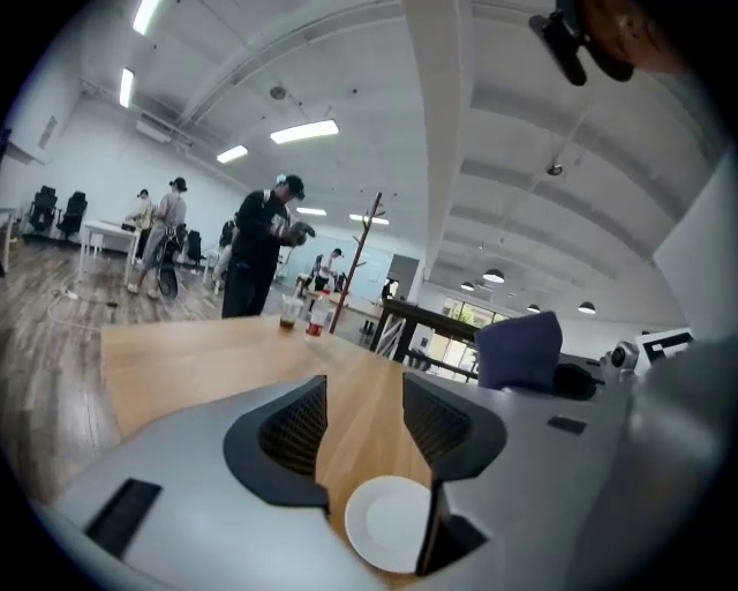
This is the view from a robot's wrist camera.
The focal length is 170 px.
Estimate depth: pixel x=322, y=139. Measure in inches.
~109.7 in
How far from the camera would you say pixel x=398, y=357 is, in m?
~0.875 m
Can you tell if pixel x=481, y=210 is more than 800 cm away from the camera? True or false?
false
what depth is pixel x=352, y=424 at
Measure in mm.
~321 mm
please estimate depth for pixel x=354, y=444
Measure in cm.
~26.6 cm
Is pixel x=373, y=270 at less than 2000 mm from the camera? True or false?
false
